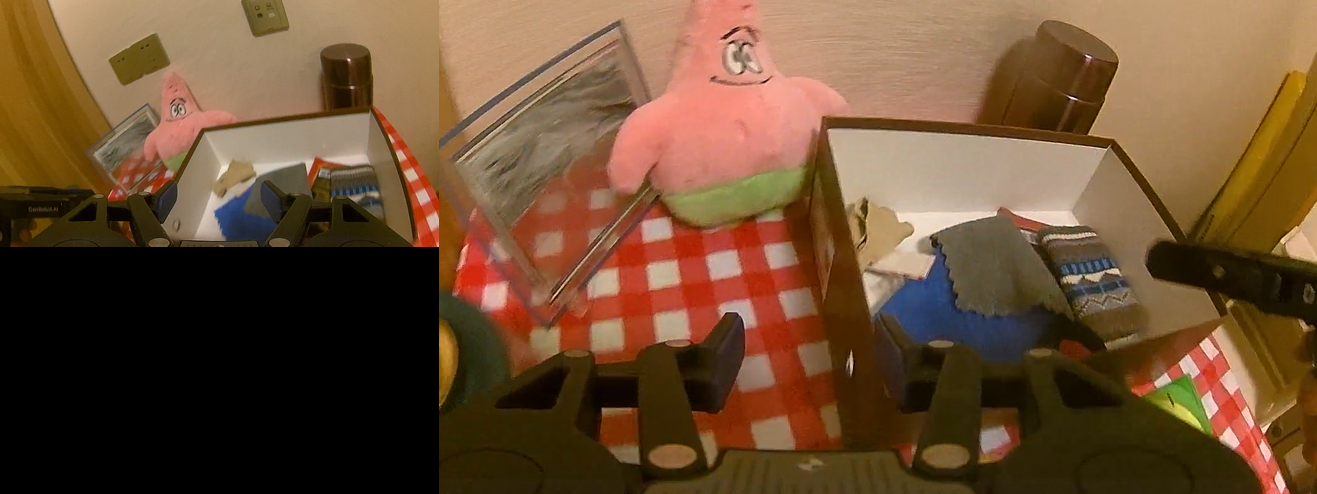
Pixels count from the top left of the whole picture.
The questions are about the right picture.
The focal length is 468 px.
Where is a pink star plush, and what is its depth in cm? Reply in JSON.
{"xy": [723, 127], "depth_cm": 36.6}
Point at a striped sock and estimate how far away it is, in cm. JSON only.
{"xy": [1093, 283], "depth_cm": 41.9}
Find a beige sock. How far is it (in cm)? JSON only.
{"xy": [876, 228], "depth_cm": 43.1}
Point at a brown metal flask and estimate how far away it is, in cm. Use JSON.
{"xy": [1059, 77], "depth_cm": 46.1}
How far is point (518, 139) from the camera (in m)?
0.30
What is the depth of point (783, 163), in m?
0.40
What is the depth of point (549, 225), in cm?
33.3
